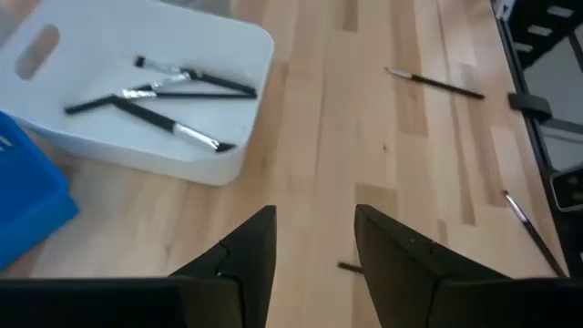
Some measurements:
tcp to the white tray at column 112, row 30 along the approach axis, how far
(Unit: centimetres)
22.7 cm
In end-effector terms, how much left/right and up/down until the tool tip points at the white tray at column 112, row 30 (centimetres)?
Left 19.4 cm, then up 8.4 cm
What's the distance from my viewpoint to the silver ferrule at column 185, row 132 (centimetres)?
28.5 cm
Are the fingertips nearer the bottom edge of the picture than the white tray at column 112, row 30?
Yes
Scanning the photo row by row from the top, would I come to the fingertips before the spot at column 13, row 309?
Yes
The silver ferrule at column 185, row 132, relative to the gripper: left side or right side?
Left
